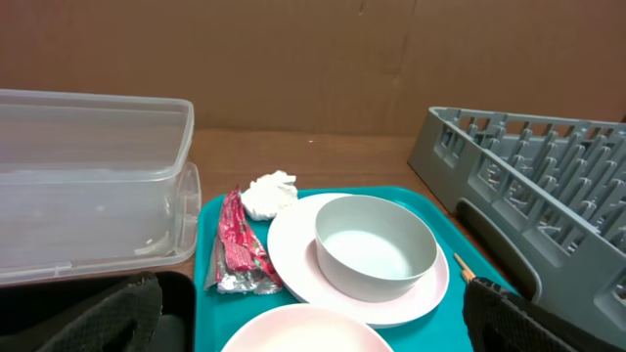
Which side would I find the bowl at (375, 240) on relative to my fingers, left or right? Right
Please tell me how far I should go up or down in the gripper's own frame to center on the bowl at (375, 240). 152 millimetres down
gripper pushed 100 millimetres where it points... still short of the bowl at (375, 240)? Yes
